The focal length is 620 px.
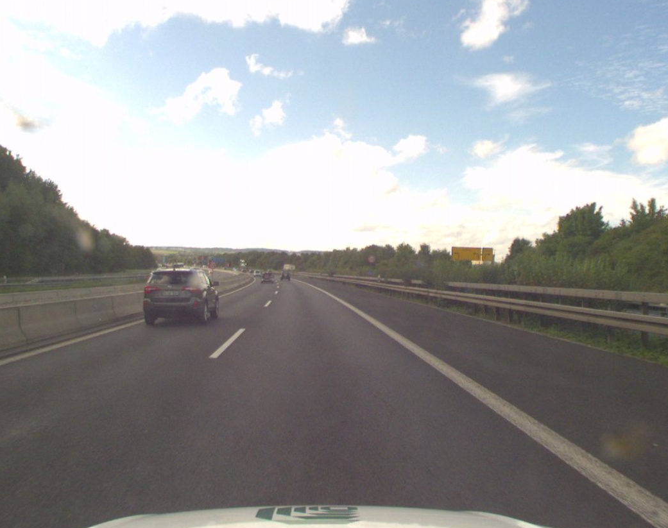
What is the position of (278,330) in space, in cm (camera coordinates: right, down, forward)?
(-155, 179, 1676)

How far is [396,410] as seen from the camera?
688 centimetres

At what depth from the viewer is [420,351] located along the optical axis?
1225cm

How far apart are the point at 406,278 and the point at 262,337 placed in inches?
924

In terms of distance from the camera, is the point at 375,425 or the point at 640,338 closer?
the point at 375,425

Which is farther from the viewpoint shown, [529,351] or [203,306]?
[203,306]

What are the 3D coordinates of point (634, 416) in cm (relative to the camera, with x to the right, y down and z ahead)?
(312, 158, 671)

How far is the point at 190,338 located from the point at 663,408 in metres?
10.5

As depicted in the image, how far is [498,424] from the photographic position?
6303mm

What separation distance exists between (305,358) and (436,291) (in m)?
19.8

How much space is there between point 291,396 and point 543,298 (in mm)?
12160

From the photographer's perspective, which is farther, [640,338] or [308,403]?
[640,338]

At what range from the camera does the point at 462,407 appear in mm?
7125

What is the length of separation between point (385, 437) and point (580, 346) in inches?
328

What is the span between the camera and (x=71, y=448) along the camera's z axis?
540 cm

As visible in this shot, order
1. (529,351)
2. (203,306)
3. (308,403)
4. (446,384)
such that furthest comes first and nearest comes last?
(203,306) → (529,351) → (446,384) → (308,403)

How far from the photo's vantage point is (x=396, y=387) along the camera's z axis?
8.24 metres

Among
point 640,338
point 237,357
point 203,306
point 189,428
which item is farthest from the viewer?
point 203,306

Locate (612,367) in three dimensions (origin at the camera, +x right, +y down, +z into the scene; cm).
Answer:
(434, 161, 1006)

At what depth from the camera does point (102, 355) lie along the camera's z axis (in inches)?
461

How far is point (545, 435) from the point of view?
5.85m

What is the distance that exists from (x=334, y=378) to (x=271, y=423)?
8.80ft

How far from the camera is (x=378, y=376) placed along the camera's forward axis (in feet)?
30.3
